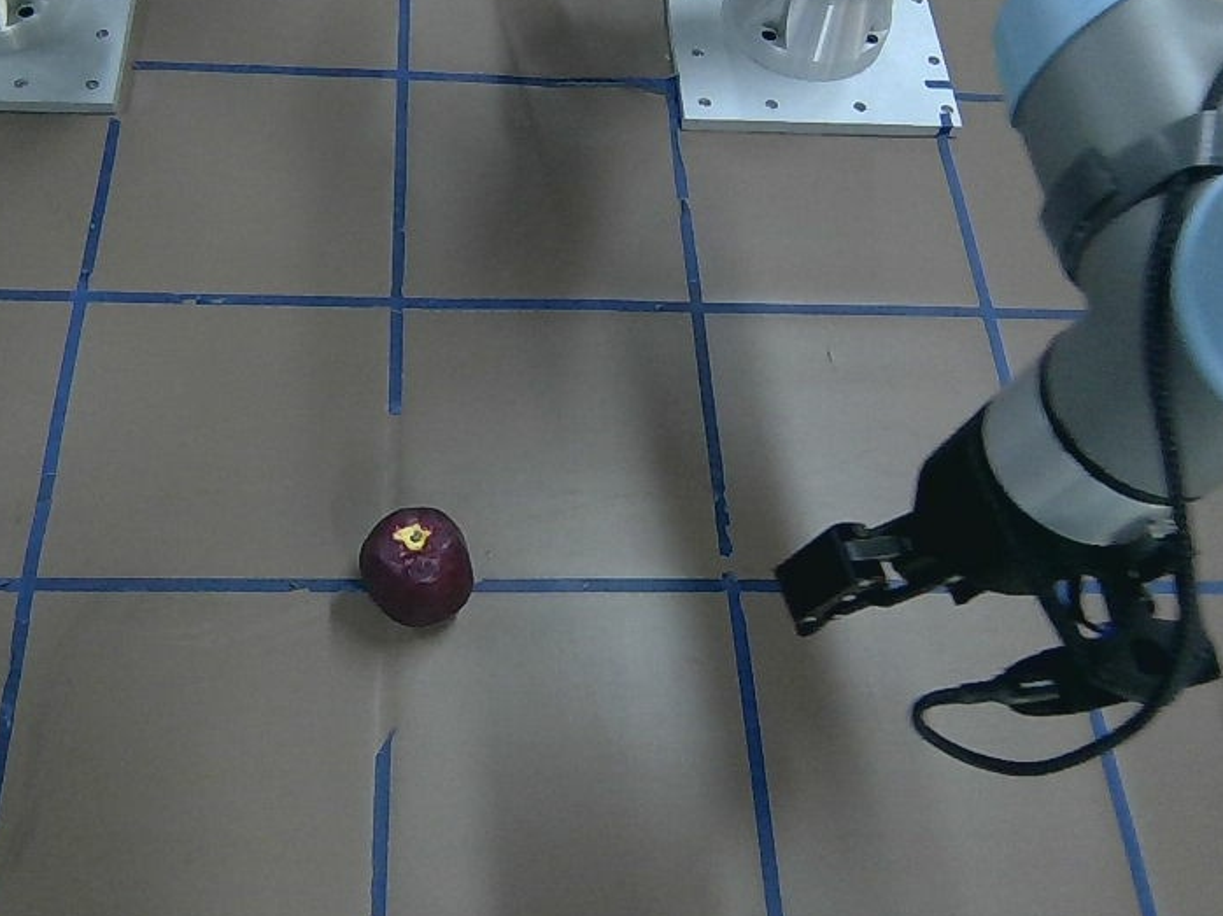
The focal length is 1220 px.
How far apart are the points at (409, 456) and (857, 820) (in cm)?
39.4
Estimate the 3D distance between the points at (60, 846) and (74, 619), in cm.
14.9
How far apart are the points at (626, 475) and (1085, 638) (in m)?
0.46
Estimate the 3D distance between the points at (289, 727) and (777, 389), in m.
0.44
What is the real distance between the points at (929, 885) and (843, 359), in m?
0.39
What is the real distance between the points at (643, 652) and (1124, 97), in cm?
51.5
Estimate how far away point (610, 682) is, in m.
0.83
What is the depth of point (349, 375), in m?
0.94
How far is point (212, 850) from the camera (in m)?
0.76
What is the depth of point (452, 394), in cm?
92.8
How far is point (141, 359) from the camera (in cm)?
93.8
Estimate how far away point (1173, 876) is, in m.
0.78
